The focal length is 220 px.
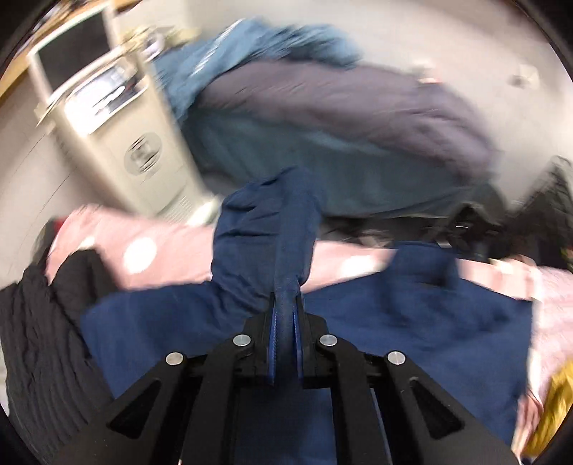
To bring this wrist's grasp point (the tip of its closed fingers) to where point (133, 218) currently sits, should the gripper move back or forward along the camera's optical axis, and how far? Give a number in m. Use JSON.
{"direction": "forward", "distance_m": 0.282}

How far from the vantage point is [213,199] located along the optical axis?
1.174 meters

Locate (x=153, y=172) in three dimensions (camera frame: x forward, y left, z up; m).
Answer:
(0.762, 0.550, 0.284)

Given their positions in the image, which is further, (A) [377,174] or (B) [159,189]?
(B) [159,189]

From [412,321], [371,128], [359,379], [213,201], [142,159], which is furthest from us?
[213,201]

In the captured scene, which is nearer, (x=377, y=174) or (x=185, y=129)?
(x=377, y=174)

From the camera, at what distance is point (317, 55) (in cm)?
72.9

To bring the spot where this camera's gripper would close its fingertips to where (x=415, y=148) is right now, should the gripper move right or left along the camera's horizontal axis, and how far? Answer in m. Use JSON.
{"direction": "right", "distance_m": 0.326}

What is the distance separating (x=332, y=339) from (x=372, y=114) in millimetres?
598

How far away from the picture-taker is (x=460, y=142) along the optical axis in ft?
1.369

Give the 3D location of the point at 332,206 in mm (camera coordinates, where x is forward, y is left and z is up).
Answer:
(808, -176, 131)

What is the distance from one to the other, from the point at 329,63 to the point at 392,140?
61.5 centimetres

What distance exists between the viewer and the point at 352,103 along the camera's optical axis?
523mm

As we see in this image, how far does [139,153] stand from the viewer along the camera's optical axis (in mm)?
656

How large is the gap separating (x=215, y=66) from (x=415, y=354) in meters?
1.165

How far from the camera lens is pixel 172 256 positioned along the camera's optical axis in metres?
0.363

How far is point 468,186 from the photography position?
1.508 ft

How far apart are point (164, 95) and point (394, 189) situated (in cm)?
99.4

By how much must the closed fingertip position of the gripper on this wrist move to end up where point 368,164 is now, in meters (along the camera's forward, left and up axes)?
(0.446, -0.237, 0.257)

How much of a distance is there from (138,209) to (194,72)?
656 millimetres

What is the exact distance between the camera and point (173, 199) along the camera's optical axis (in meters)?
0.924

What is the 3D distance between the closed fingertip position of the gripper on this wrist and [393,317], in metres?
0.105

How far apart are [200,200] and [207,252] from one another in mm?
857

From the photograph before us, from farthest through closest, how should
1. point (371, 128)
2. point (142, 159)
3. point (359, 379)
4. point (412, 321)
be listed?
1. point (142, 159)
2. point (371, 128)
3. point (412, 321)
4. point (359, 379)

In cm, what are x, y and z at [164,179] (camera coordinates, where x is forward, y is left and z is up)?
(83.3, 53.4, 27.0)

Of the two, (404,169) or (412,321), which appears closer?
(412,321)

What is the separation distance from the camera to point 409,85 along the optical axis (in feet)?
1.937
